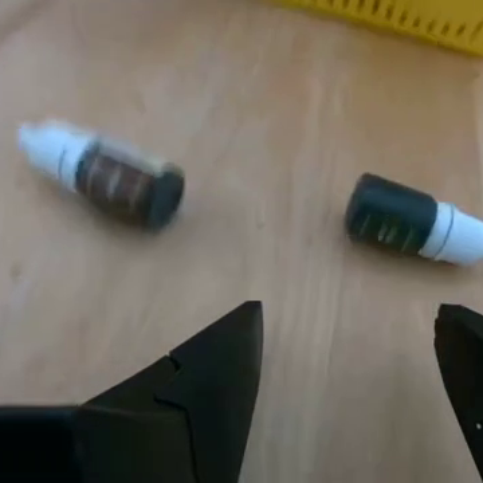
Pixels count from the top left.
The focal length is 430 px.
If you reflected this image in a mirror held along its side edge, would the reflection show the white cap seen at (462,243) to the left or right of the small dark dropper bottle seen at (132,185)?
left
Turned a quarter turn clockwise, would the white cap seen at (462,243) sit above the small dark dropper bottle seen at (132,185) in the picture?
no
